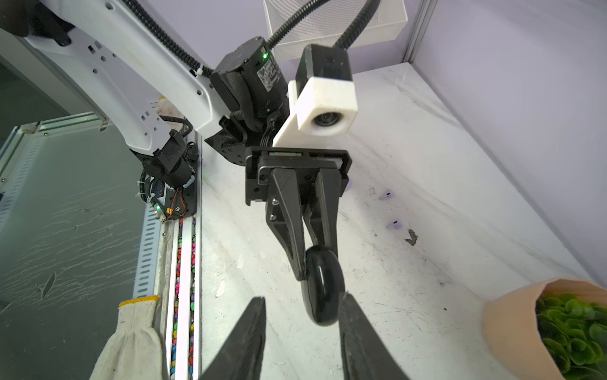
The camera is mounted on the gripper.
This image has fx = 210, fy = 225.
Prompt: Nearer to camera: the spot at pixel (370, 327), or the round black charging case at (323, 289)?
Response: the spot at pixel (370, 327)

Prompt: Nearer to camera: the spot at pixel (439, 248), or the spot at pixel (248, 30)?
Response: the spot at pixel (439, 248)

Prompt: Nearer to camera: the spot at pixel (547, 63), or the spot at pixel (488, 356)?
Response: the spot at pixel (488, 356)

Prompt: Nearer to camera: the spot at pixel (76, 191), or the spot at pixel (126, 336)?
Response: the spot at pixel (126, 336)

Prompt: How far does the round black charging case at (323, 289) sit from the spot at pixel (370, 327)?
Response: 6.7 cm

